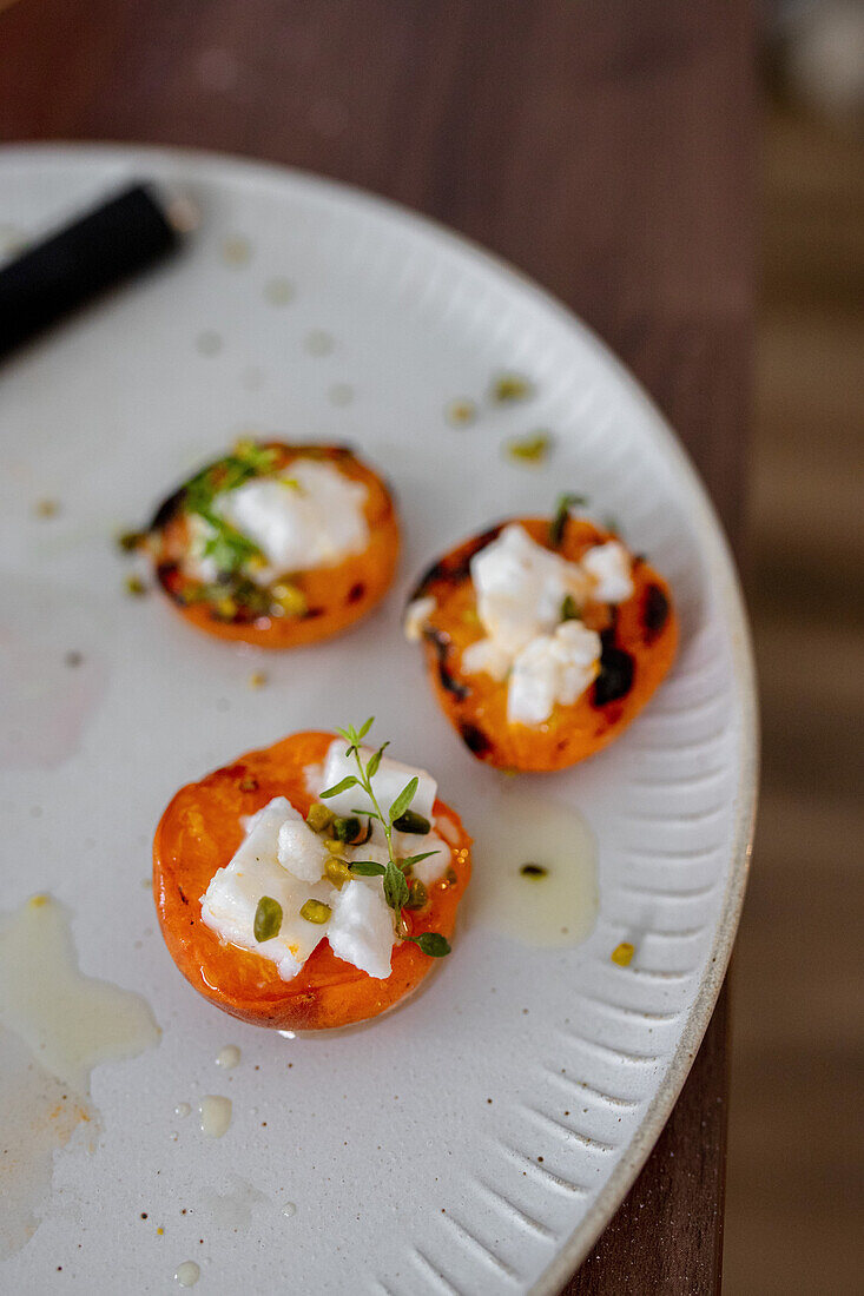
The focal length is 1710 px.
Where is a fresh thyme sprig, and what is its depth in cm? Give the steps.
Location: (387, 824)
Endpoints: (350, 725), (434, 958)
Span in pixels = √((434 − 350)² + (958 − 725)²) = 248 px
Real span ≈ 3.5 cm
Distance from the camera = focal length × real span ÷ span in pixels = 1710 × 3.5 ÷ 248 = 24.1 cm
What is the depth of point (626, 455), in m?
0.297
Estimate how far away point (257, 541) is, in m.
0.277
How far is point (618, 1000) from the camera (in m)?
0.250
